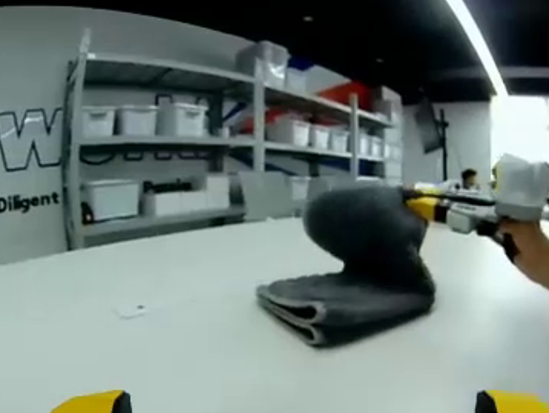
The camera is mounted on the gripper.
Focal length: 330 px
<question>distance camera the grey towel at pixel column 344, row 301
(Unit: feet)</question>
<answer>About 1.1 ft from the camera.</answer>
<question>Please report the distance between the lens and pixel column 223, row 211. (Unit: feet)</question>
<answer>8.4 ft.</answer>
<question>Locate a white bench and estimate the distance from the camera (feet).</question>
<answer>column 34, row 332, 1.0 ft</answer>
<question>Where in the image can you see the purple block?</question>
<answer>I can't find the purple block in this picture.</answer>
